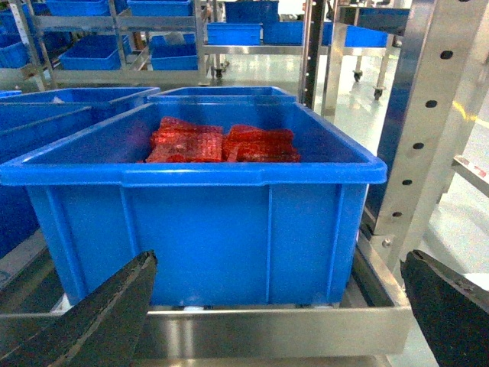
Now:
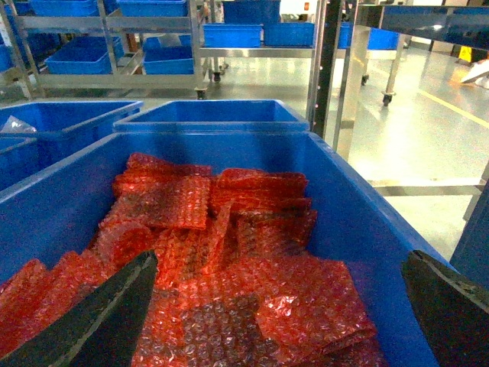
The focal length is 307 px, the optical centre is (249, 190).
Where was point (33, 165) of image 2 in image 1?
[88, 126]
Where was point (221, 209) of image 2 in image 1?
[231, 152]
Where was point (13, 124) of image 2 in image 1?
[59, 102]
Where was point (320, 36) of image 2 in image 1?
[307, 32]
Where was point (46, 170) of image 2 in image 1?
[115, 116]
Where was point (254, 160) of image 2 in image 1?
[254, 123]
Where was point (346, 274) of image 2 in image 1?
hidden
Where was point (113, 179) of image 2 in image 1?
[150, 134]
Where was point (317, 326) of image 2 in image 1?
hidden
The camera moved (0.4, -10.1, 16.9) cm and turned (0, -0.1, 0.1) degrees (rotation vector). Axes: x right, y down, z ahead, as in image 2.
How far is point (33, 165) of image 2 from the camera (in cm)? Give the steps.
Same point in image 1: (88, 126)
Lens distortion: small
Corrected for the turn = (88, 126) rotated by (0, 0.1, -0.1) degrees = (89, 126)
Shift in x = 89 - 33 = 56 px
Pixels from centre = 89 - 249 = -160 px
Depth = (focal length × move right - pixels from centre × move ahead) / shift = (307 × 0.4 - (-160) × 16.9) / 56 = (122.8 - (-2704)) / 56 = 2826.8 / 56 = 50.5 cm
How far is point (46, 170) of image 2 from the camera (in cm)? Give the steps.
Same point in image 1: (115, 116)
Lens distortion: small
Corrected for the turn = (115, 116) rotated by (0, 0.1, -0.1) degrees = (116, 116)
Shift in x = 116 - 46 = 70 px
Pixels from centre = 116 - 249 = -133 px
Depth = (focal length × move right - pixels from centre × move ahead) / shift = (307 × 0.4 - (-133) × 16.9) / 70 = (122.8 - (-2247.7)) / 70 = 2370.5 / 70 = 33.9 cm
